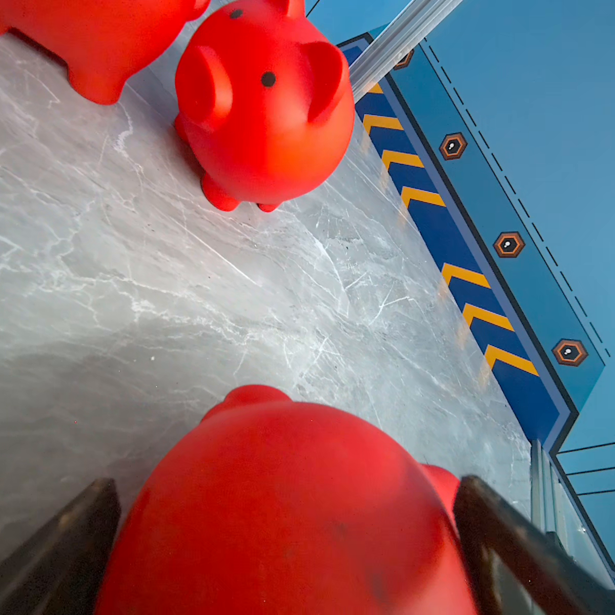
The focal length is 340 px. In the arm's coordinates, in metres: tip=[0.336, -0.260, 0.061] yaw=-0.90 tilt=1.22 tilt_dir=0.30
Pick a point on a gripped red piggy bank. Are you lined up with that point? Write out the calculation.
Gripped red piggy bank: pixel (263, 78)
Spot straight below the gripper: (289, 497)
Gap right in the image ≈ -0.027 m
Gap up in the image ≈ 0.164 m
Image right, in the arm's axes = (cos(yaw), sin(yaw)) = (cos(-0.90), sin(-0.90)) = (0.622, -0.783)
Image up, in the arm's axes = (-sin(yaw), cos(yaw)) = (0.783, 0.622)
Move = gap right × image right + gap up × image up = -0.027 × (0.622, -0.783) + 0.164 × (0.783, 0.622) = (0.112, 0.123) m
Goal = tip + move = (0.336, -0.260) + (0.112, 0.123) = (0.448, -0.137) m
Length of the move = √(0.112² + 0.123²) = 0.166 m
Lined up (within 0.02 m)? 0.166 ≥ 0.02, so no
